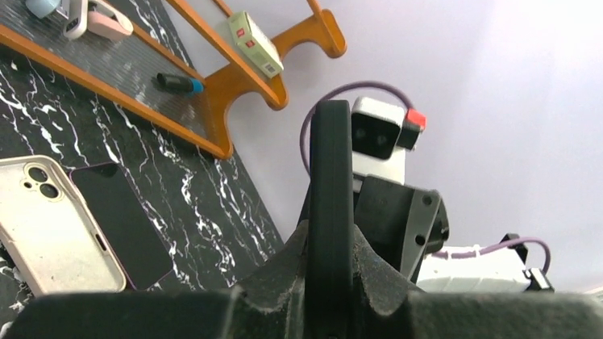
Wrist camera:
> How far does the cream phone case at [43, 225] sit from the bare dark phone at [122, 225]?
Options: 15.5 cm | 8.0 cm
8.0 cm
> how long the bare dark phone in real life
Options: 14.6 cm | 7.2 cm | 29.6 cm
14.6 cm
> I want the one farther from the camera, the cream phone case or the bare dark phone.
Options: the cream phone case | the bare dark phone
the bare dark phone
